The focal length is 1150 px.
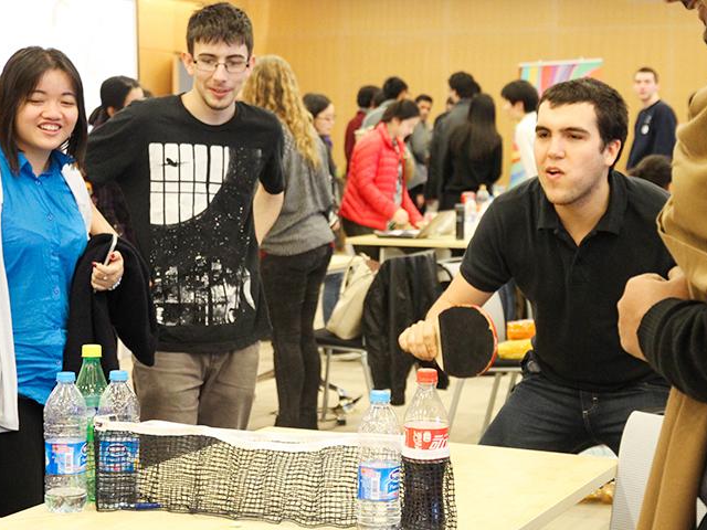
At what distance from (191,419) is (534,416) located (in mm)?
1070

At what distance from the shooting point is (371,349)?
5.71 metres

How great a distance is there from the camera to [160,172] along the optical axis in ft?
11.6

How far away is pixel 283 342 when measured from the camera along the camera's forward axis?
5458 mm

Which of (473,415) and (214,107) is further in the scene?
(473,415)

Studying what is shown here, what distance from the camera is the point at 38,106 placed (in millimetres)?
2932

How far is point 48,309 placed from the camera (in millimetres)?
2898

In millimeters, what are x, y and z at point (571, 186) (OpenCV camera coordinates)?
(644, -233, 3389)

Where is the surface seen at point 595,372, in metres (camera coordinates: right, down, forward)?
(0.71, 0.32, 3.36)

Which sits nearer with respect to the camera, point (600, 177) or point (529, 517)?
point (529, 517)

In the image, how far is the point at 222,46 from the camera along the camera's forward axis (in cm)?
352

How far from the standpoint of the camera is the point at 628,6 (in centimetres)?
1380

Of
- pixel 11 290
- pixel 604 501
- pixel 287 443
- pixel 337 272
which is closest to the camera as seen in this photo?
pixel 287 443

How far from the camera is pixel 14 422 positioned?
9.05 ft

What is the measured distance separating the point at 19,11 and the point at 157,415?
809 cm

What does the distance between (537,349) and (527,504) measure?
119 cm

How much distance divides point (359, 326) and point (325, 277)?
57 centimetres

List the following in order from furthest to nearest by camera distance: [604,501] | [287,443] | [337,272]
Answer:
1. [337,272]
2. [604,501]
3. [287,443]

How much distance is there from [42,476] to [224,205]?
111 centimetres

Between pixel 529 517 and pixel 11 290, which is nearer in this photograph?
pixel 529 517

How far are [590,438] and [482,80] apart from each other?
465 inches

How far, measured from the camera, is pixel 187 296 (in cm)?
358

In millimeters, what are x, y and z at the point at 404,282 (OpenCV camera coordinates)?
(252, 84, 5646)
